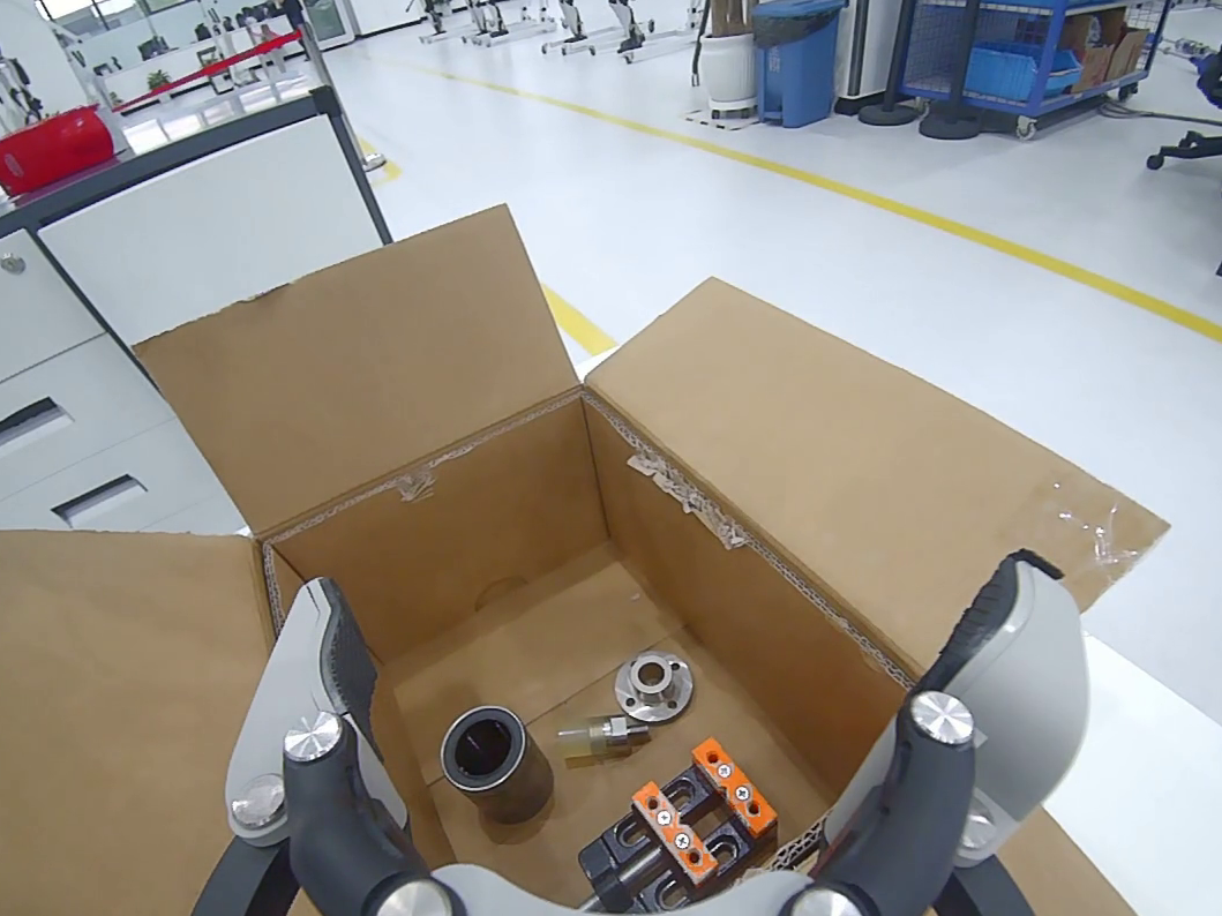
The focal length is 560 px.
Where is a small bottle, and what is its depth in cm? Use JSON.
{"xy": [609, 734], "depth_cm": 37.5}
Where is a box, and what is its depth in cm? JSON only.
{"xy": [754, 497], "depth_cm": 28.9}
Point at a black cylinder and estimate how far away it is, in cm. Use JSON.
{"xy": [477, 759], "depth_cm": 35.1}
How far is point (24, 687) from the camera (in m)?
0.22
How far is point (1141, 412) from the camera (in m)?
1.34
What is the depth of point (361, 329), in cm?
33.6
